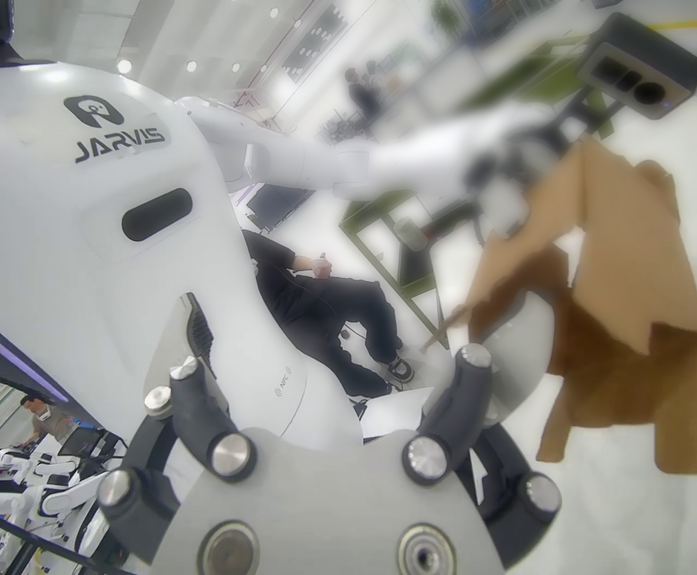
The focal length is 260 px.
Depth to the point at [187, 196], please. About 0.23 m.
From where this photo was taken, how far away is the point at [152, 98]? About 0.22 m.
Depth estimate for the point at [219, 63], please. It's about 4.83 m away.
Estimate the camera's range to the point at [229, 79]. It's about 5.34 m away.
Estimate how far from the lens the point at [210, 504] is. Depth: 0.05 m.
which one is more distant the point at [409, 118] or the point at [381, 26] The point at [381, 26] sits farther back.
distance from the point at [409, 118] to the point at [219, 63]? Just about 5.34 m.
